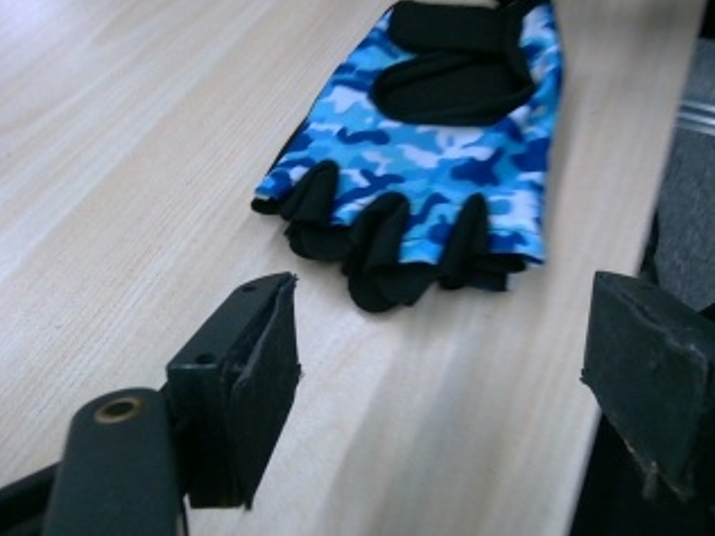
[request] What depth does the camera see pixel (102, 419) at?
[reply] approx. 0.066 m
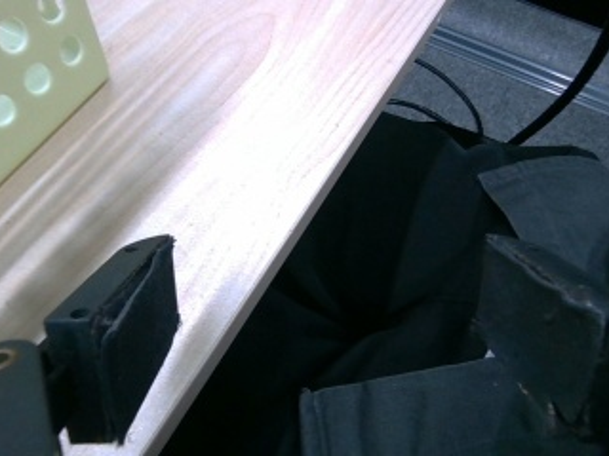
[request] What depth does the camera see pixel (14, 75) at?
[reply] approx. 0.116 m
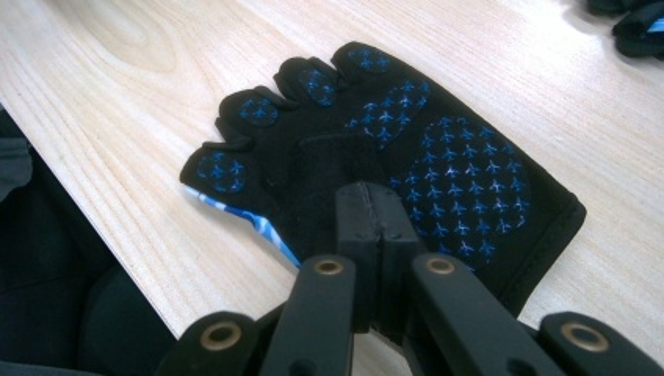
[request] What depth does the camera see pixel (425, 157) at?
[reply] approx. 0.119 m
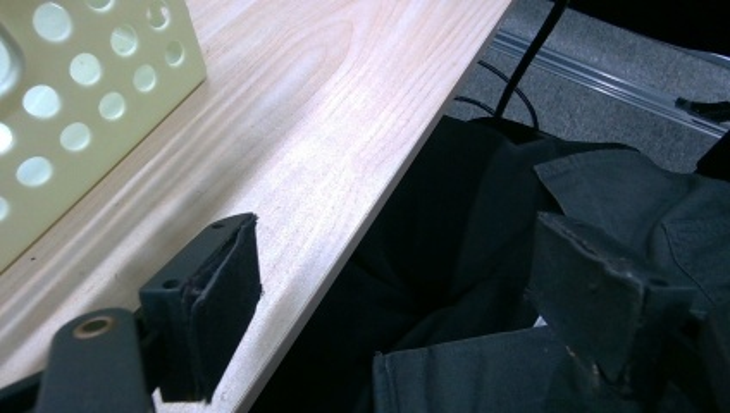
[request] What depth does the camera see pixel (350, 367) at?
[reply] approx. 0.200 m
